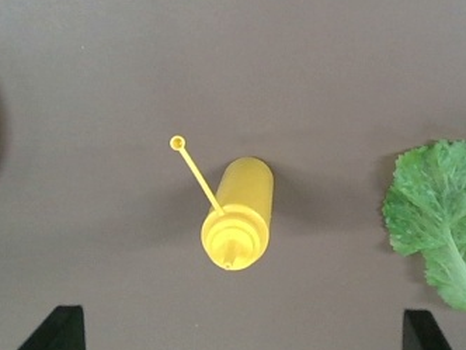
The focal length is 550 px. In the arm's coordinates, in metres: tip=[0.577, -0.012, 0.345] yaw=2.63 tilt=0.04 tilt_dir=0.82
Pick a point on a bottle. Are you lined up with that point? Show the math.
Bottle: pixel (237, 215)
Going straight down, the gripper lands at: (272, 130)
Gap right in the image: about -0.022 m
Gap up in the image: about -0.035 m
Image right, in the arm's axes = (cos(yaw), sin(yaw)) = (cos(2.63), sin(2.63)) = (-0.872, 0.490)
Image up, in the arm's axes = (-sin(yaw), cos(yaw)) = (-0.490, -0.872)
Move = gap right * image right + gap up * image up = -0.022 * (-0.872, 0.490) + (-0.035) * (-0.490, -0.872) = (0.036, 0.020) m
Target = tip + move = (0.577, -0.012) + (0.036, 0.020) = (0.613, 0.008) m
Length of the move = sqrt(0.036^2 + 0.020^2) = 0.041 m
Lined up (within 0.02 m)? 0.041 >= 0.02, so no
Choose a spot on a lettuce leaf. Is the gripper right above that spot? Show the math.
Lettuce leaf: pixel (445, 215)
Going straight down, the gripper lands at: (272, 130)
Gap right in the image: about 0.159 m
Gap up in the image: about -0.076 m
Image right, in the arm's axes = (cos(yaw), sin(yaw)) = (cos(2.63), sin(2.63)) = (-0.872, 0.490)
Image up, in the arm's axes = (-sin(yaw), cos(yaw)) = (-0.490, -0.872)
Move = gap right * image right + gap up * image up = 0.159 * (-0.872, 0.490) + (-0.076) * (-0.490, -0.872) = (-0.101, 0.144) m
Target = tip + move = (0.577, -0.012) + (-0.101, 0.144) = (0.476, 0.132) m
Length of the move = sqrt((-0.101)^2 + 0.144^2) = 0.176 m
Lined up (within 0.02 m)? 0.176 >= 0.02, so no
